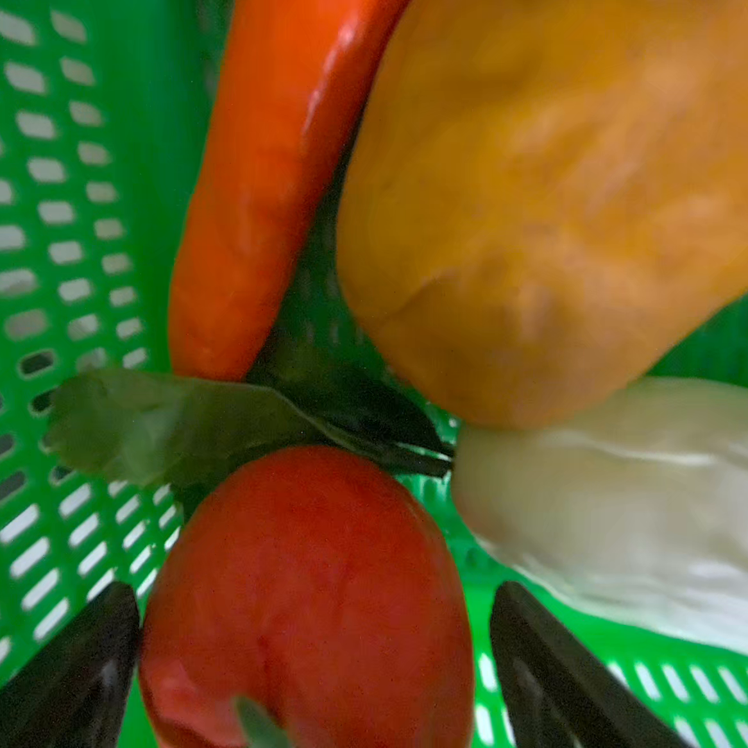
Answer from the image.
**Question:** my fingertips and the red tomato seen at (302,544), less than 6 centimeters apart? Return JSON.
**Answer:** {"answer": true}

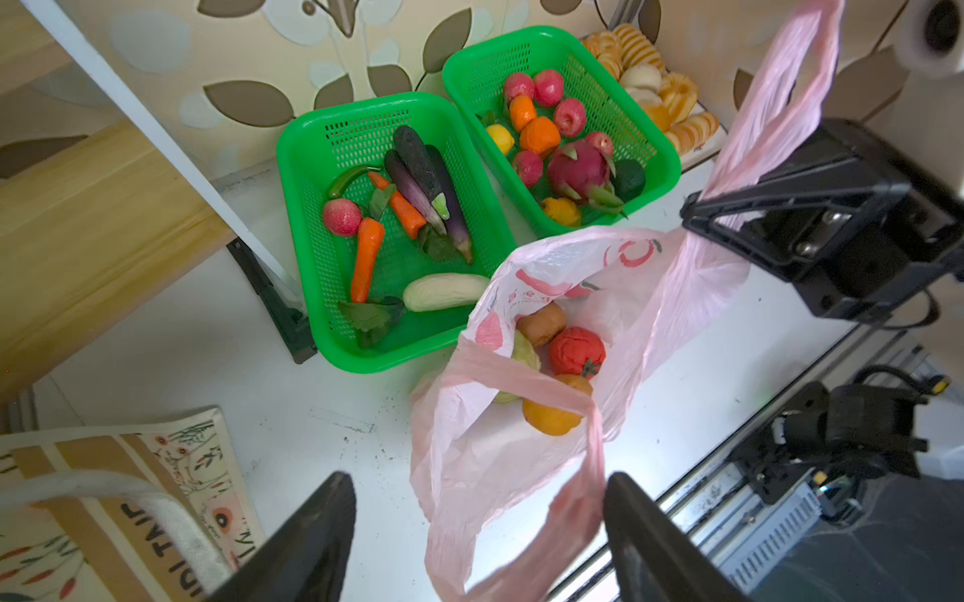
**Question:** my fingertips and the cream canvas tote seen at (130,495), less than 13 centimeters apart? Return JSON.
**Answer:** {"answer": false}

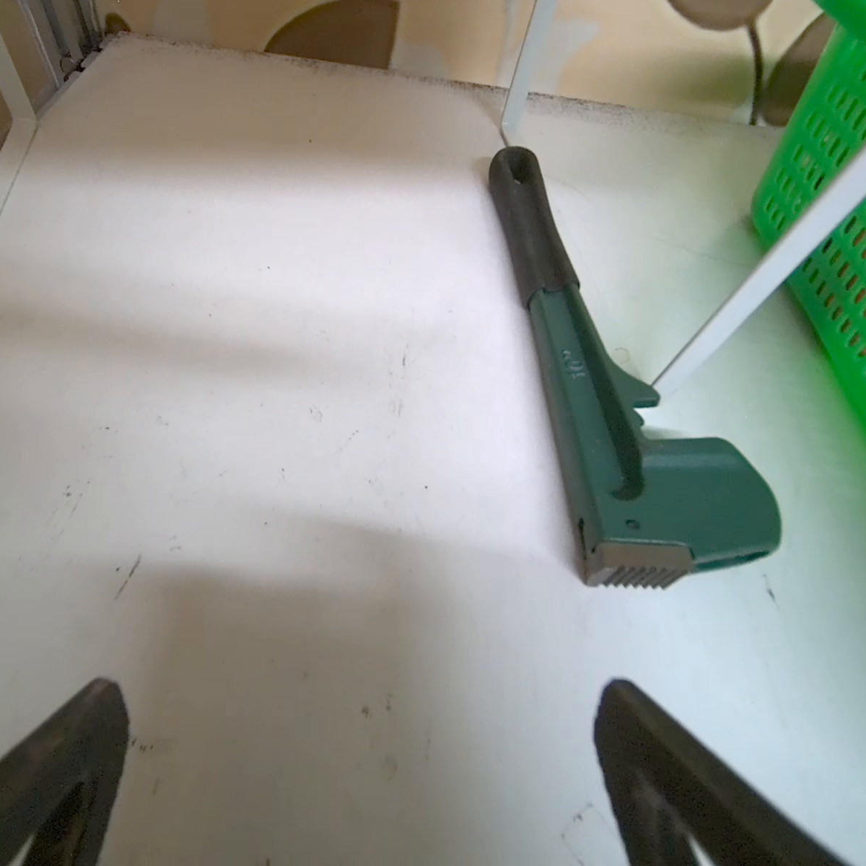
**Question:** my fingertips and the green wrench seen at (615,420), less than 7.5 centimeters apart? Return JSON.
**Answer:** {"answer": false}

